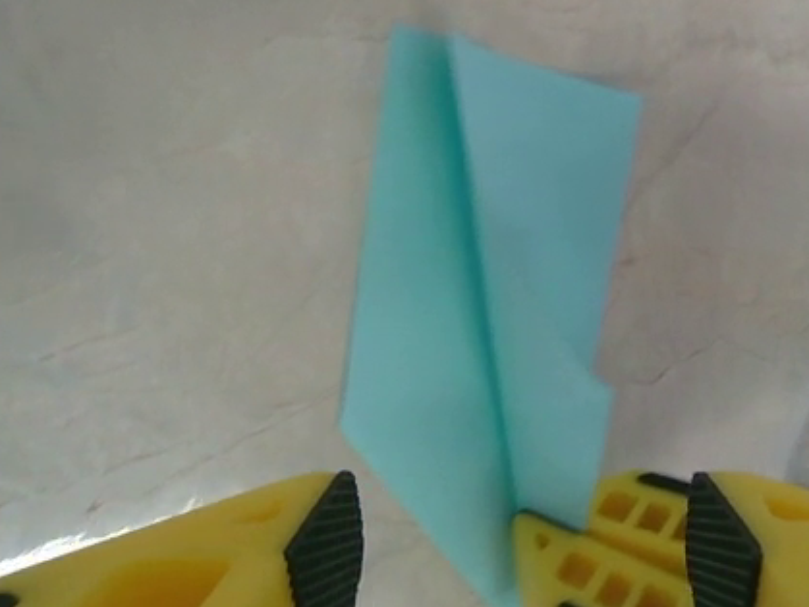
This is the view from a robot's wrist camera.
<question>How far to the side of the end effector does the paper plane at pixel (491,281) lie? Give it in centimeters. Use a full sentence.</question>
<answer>The left/right gap between the gripper fingers and the paper plane at pixel (491,281) measures 0.7cm to the left.</answer>
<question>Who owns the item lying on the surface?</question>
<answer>Can't tell from the photo.</answer>
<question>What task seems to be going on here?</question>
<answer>The gripper seems to be folding or handling a sheet of paper.</answer>
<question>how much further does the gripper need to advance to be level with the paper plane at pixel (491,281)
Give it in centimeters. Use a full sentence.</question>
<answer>Moving straight along its axis, the tool tip reaches the level of the paper plane at pixel (491,281) after 11.4cm.</answer>
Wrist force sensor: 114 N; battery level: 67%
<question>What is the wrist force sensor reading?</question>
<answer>The wrist force sensor reads 114 N.</answer>
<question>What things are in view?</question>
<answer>There is a folded light blue-green paper, yellow gripper parts with black ridged tips, and a pale veined surface.</answer>
